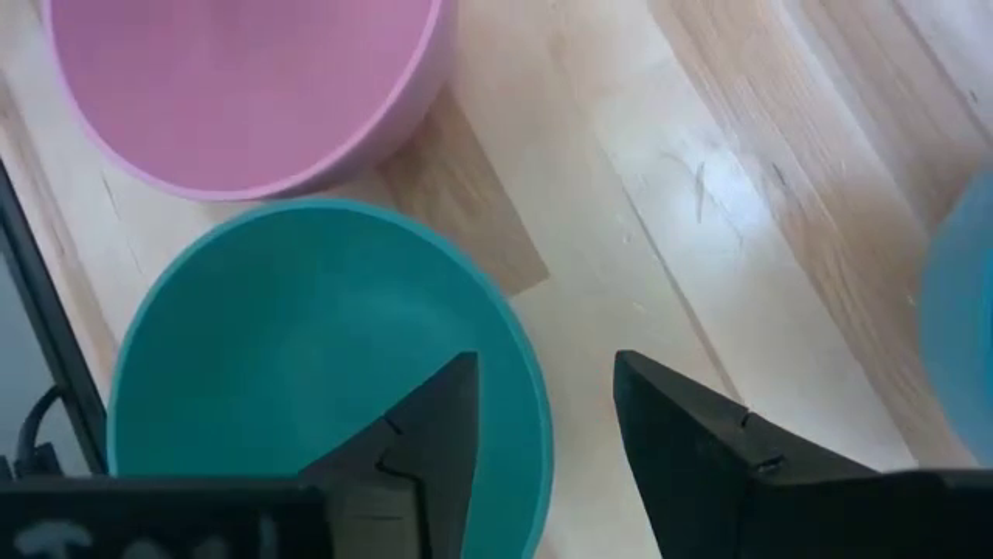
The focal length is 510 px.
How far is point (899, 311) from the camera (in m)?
0.187
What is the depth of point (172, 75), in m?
0.202
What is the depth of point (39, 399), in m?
0.250
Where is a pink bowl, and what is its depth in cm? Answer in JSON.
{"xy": [242, 95], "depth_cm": 22.1}
